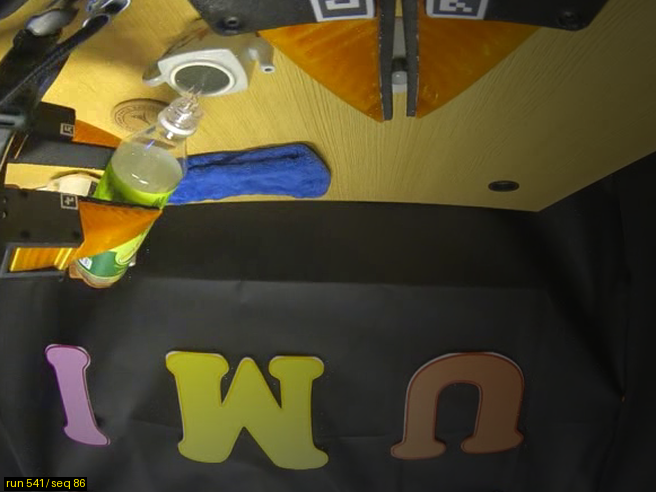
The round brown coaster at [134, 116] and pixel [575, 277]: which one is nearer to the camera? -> round brown coaster at [134, 116]
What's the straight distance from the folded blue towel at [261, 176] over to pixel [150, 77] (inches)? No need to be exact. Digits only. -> 11
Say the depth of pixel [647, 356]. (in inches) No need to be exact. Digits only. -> 21
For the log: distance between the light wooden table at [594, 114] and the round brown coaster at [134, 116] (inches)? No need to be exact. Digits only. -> 19
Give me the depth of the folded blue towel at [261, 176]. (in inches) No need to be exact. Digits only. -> 19
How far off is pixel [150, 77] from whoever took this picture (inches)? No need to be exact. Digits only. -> 8
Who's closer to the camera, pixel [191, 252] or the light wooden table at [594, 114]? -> light wooden table at [594, 114]
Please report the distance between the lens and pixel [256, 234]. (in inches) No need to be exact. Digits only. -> 28
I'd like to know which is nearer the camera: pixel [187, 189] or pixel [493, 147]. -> pixel [493, 147]
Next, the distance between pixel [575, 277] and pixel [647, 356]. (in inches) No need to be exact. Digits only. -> 11
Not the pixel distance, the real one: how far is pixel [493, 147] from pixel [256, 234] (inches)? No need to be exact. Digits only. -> 19
